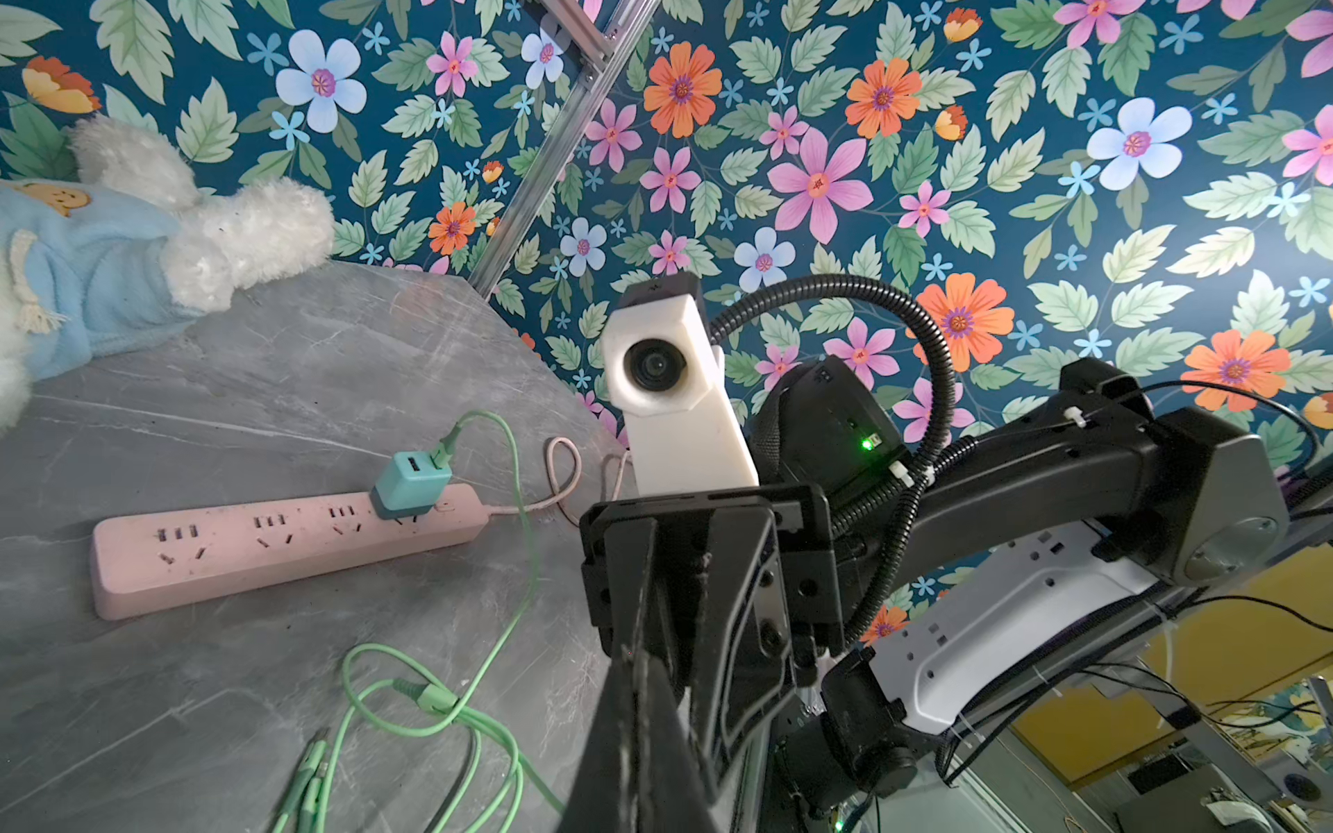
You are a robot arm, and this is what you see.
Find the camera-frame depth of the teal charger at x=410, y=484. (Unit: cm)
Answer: 33.1 centimetres
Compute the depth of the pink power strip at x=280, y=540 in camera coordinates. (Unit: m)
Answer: 0.288 metres
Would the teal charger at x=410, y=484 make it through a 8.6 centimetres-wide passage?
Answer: yes
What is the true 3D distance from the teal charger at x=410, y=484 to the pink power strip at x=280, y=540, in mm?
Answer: 78 millimetres
